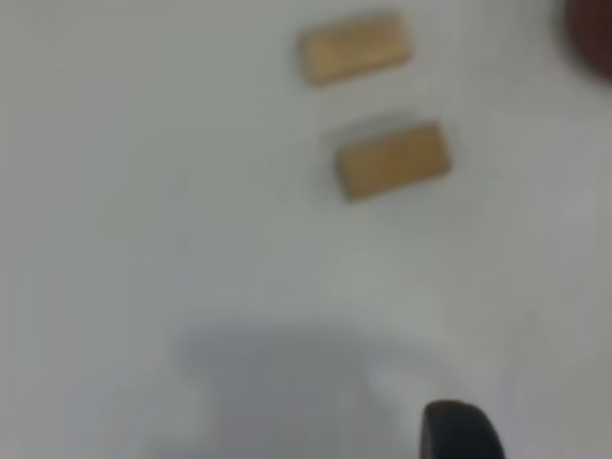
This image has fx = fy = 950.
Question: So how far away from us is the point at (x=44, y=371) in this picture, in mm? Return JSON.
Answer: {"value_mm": 564}

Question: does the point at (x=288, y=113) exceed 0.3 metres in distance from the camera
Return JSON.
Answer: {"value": true}

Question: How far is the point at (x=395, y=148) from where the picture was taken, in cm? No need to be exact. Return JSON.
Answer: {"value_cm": 54}

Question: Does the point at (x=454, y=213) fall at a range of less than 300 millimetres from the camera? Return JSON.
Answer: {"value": false}

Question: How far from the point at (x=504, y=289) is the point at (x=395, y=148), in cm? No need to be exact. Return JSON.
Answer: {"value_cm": 11}

